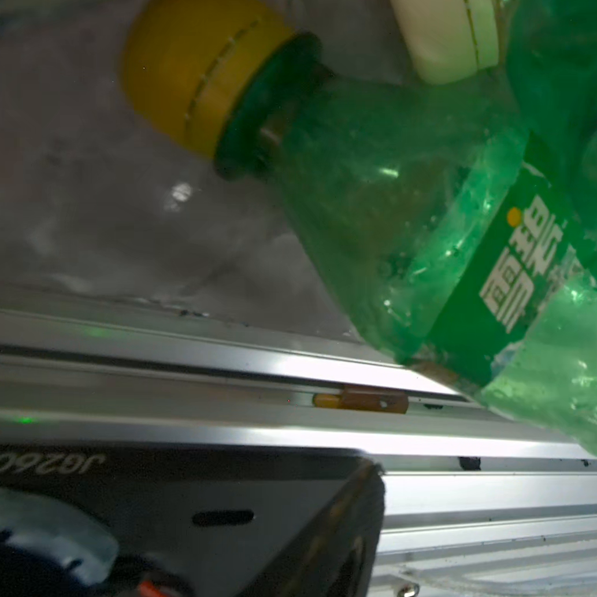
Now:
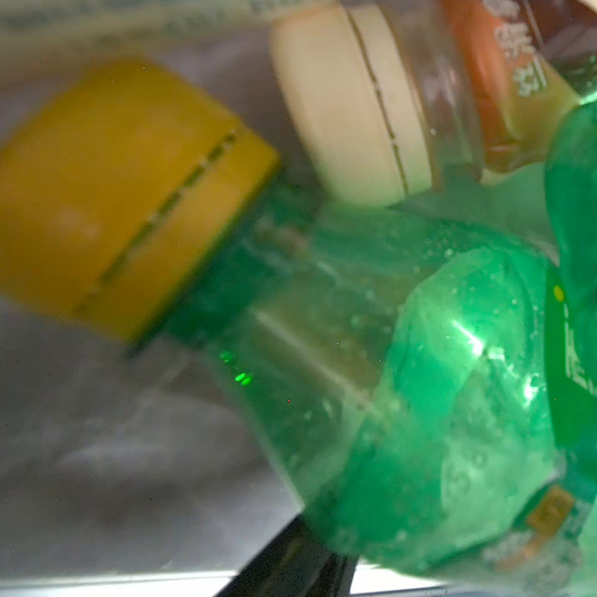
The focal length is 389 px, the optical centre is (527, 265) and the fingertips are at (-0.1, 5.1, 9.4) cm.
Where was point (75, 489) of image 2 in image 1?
[249, 277]
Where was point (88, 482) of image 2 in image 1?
[254, 275]
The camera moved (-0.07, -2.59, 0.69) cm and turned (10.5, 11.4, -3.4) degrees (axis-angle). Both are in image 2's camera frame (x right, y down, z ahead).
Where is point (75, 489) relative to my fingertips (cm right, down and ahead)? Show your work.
Match in image 1: (249, 277)
Lens distortion: small, but non-square pixels can throw off triangulation
Depth by eye: about 7.8 cm
Right of the camera: about -9.1 cm
Down from the camera: about 4.2 cm
Offset = (right, down, depth) - fingertips = (-9.1, 4.2, 7.8) - (-0.1, 5.1, 9.4) = (-9.0, -0.9, -1.6) cm
If I closed now, would that point be between the fingertips? no
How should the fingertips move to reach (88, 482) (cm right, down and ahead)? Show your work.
Match in image 1: (254, 275)
Lens distortion: small
Corrected for the turn = (254, 275) rotated by (-10.5, -11.4, 3.4) degrees = (107, 334)
Shift in y = 334 - 482 = -148 px
Pixels from centre = 334 - 265 = 69 px
Depth = (focal length * move down - pixels from centre * move ahead) / shift = (389 * (-2.59) - 69 * 0.69) / (-148) = (-1007.51 - 47.61) / (-148) = -1055.12 / (-148) = 7.1 cm
Right of the camera: about -8.0 cm
Down from the camera: about 3.8 cm
Offset = (right, down, depth) - fingertips = (-8.0, 3.8, 7.1) - (-0.1, 5.1, 9.4) = (-7.9, -1.3, -2.3) cm
If I closed now, would that point be between the fingertips? no
